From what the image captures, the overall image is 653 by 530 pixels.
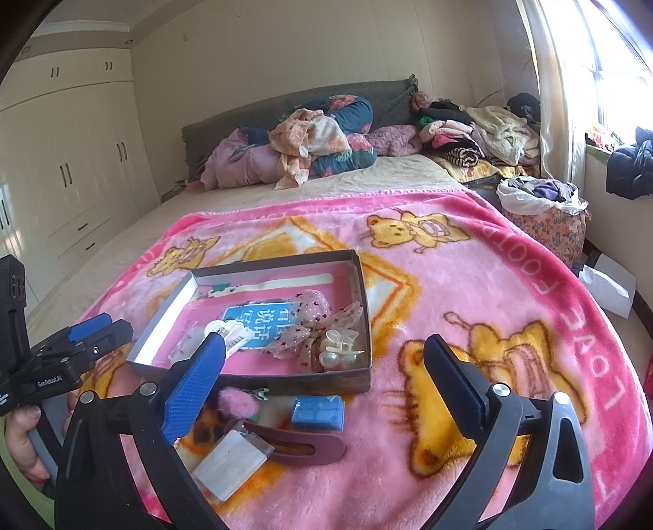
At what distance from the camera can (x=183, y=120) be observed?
6.580 ft

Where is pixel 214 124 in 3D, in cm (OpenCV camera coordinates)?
(-101.2, -131.6, 188.0)

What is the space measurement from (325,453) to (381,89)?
2.200 meters

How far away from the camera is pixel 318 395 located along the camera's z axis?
8.74 inches

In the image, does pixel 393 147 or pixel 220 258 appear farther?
pixel 393 147

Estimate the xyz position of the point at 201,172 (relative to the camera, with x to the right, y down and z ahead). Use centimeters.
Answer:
(-106.4, -82.3, 187.6)

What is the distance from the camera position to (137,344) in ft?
0.853

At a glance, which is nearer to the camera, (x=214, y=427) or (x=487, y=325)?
(x=214, y=427)

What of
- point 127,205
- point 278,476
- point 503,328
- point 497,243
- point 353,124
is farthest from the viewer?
point 127,205

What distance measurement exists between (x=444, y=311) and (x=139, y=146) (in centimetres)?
329.0

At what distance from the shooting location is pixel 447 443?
150 mm

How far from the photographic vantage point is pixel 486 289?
30.3cm

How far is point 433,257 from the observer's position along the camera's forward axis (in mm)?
399

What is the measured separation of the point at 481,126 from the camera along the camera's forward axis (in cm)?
121.9

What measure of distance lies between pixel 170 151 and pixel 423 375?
3036mm

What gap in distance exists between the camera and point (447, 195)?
611 mm

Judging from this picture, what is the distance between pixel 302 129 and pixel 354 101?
0.393 meters
